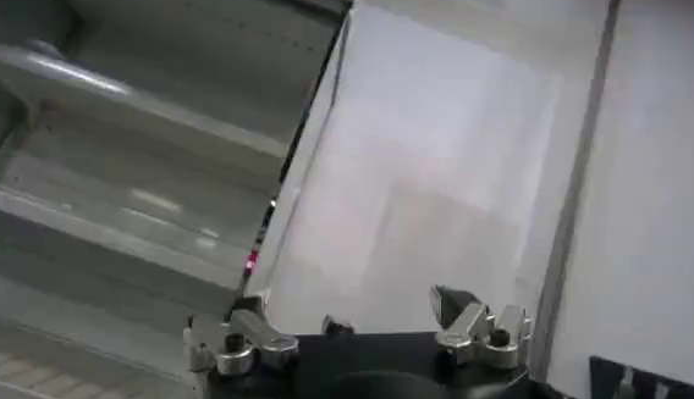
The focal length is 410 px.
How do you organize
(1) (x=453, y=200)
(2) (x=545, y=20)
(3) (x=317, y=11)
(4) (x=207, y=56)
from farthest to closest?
(2) (x=545, y=20) → (1) (x=453, y=200) → (4) (x=207, y=56) → (3) (x=317, y=11)

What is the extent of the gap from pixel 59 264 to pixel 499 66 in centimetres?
184.3

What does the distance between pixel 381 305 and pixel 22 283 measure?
3.833 ft

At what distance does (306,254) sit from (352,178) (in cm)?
35.0

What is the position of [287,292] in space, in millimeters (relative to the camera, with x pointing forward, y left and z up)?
(1402, 207, -324)

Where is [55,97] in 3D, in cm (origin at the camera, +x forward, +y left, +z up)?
(118.2, 85.6, 30.1)

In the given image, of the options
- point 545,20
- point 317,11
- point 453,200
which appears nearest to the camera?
point 317,11

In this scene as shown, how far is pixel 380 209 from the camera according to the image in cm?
159.0

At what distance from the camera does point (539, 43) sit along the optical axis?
1861 mm

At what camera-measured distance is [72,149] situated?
132.2 centimetres

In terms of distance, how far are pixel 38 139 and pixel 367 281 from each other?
121.4 centimetres

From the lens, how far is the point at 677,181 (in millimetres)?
1804

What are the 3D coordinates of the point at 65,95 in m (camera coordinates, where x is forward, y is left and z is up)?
(1.130, 0.790, 0.291)

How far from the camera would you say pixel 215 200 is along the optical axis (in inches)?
52.78

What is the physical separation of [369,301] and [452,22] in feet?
4.20

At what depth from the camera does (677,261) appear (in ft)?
5.67

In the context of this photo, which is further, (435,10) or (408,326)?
(435,10)

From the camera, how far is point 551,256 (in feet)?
5.46

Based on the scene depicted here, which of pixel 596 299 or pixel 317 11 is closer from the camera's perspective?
pixel 317 11

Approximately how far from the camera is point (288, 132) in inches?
56.58

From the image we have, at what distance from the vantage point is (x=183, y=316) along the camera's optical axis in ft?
4.01

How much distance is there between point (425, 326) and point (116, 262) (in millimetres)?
1101

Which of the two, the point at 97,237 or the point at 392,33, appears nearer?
the point at 97,237
